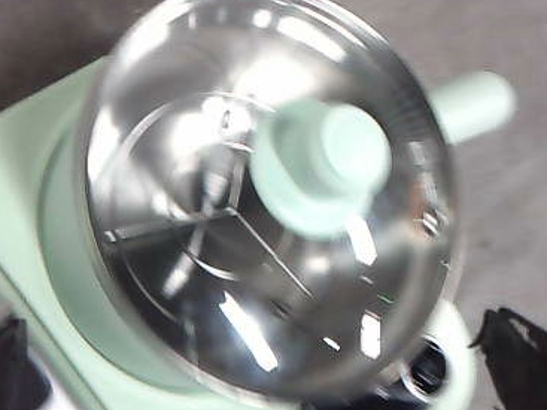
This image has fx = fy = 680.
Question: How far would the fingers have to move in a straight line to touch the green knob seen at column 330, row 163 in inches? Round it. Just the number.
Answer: 4

